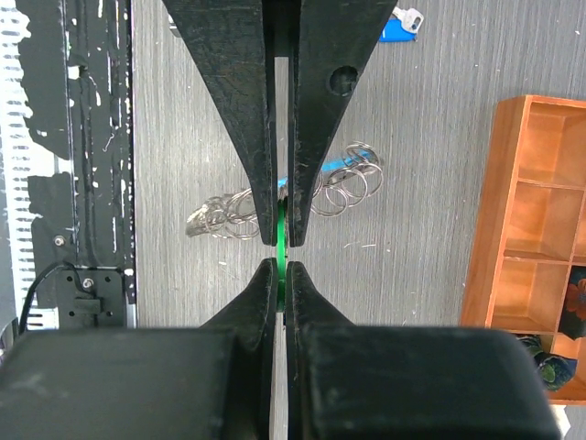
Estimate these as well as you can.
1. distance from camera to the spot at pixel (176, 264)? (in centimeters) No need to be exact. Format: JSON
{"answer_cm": 41}
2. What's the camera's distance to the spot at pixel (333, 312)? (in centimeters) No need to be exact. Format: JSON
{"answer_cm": 9}
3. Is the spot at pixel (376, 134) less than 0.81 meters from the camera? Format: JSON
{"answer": true}
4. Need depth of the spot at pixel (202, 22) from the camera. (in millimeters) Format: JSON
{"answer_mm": 79}
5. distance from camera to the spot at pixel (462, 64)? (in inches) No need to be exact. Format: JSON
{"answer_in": 16}
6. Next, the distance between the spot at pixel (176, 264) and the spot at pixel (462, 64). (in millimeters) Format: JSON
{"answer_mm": 392}
